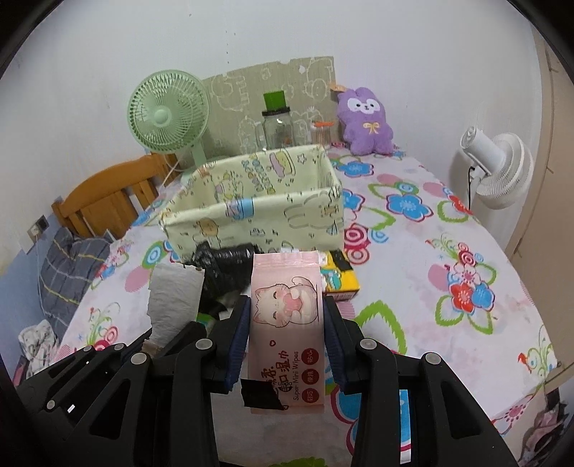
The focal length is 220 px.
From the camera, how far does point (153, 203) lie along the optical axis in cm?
50.9

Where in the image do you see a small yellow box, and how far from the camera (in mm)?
(338, 277), 198 mm

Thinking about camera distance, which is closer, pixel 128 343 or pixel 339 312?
pixel 339 312

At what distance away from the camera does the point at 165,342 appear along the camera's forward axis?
105 millimetres

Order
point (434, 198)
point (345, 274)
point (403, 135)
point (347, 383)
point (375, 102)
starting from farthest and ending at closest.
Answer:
1. point (403, 135)
2. point (375, 102)
3. point (434, 198)
4. point (345, 274)
5. point (347, 383)

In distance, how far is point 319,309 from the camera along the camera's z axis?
0.109m

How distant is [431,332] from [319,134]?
1.754 feet

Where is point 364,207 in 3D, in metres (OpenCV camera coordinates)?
(0.123, -0.060, 0.326)

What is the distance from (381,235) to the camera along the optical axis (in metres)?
0.271

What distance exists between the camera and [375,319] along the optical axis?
18.8cm

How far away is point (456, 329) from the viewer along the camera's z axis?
0.155 metres

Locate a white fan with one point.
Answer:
(502, 172)

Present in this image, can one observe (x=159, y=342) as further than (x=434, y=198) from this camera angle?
No

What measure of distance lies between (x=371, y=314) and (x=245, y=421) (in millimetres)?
150

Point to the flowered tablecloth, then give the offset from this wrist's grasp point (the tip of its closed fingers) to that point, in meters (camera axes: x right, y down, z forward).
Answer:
(430, 252), offset (0.180, -0.029, 0.105)

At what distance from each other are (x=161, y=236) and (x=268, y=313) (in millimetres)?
346

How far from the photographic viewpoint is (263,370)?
9.8 cm

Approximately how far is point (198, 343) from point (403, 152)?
24.43 inches

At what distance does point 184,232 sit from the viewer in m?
0.215

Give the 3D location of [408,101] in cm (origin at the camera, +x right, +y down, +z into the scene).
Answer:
(38.7, -45.6, 50.3)
